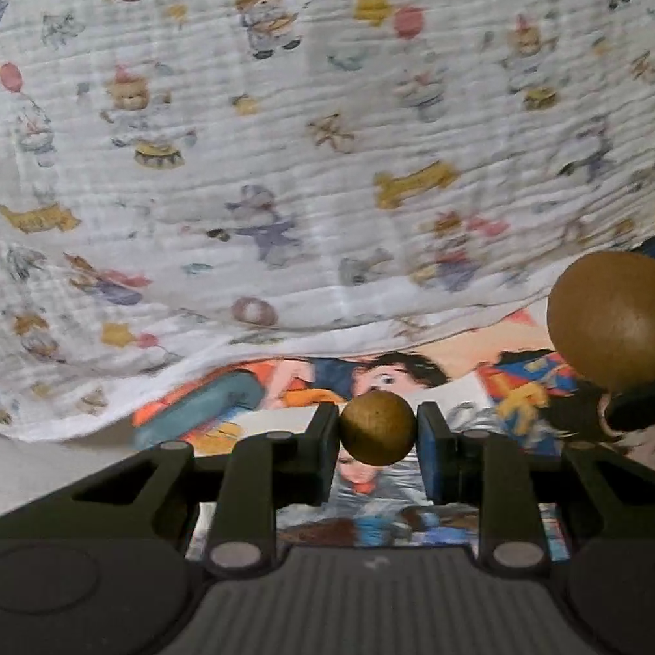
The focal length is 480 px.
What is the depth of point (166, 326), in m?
0.394
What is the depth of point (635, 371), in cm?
14.6
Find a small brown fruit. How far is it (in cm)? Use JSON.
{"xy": [377, 427], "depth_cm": 14.9}
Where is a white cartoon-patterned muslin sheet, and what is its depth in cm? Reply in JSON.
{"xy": [268, 159], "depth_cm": 34.5}
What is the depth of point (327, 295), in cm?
41.0
